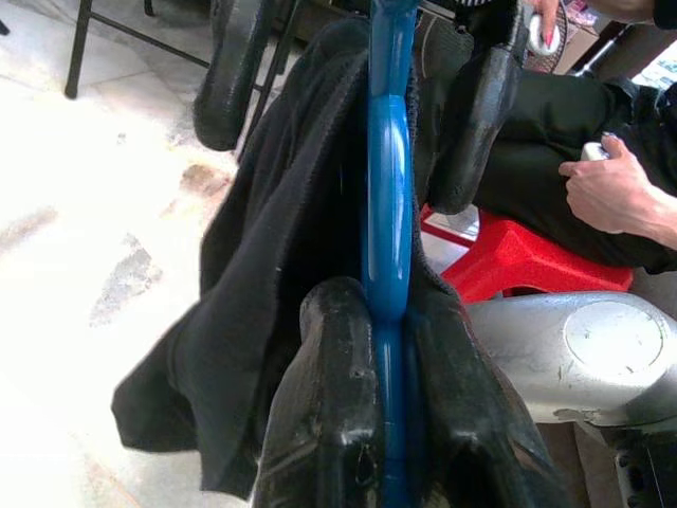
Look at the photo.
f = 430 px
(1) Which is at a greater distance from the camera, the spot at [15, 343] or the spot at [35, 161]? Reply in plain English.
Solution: Between the spot at [35, 161] and the spot at [15, 343], the one that lies farther from the camera is the spot at [35, 161].
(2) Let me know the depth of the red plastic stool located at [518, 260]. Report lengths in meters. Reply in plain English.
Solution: The depth of the red plastic stool located at [518, 260] is 0.698 metres.
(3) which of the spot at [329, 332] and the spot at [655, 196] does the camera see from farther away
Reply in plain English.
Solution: Of the spot at [329, 332] and the spot at [655, 196], the one farther from the camera is the spot at [655, 196].
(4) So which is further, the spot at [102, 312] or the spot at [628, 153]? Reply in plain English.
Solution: Checking the spot at [102, 312] against the spot at [628, 153], the farther from the camera turns out to be the spot at [102, 312].
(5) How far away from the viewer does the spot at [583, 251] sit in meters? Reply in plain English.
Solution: The distance from the camera to the spot at [583, 251] is 0.695 metres.
